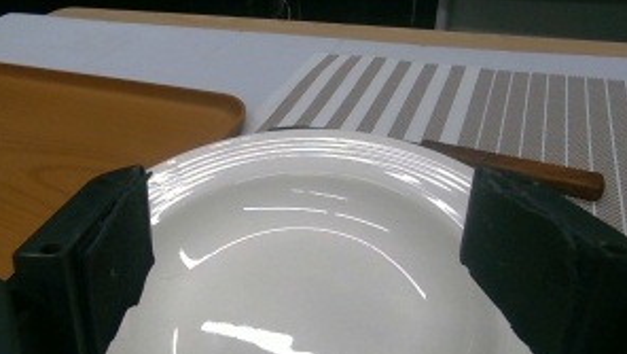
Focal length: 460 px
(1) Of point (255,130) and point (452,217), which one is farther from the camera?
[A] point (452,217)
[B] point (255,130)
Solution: B
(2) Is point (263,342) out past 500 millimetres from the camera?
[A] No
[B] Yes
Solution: A
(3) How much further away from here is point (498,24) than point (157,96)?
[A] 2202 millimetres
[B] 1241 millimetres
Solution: B
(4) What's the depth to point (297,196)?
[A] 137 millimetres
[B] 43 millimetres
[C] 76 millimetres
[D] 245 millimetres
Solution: D
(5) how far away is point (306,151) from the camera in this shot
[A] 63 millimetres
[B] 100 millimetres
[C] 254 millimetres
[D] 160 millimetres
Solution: C
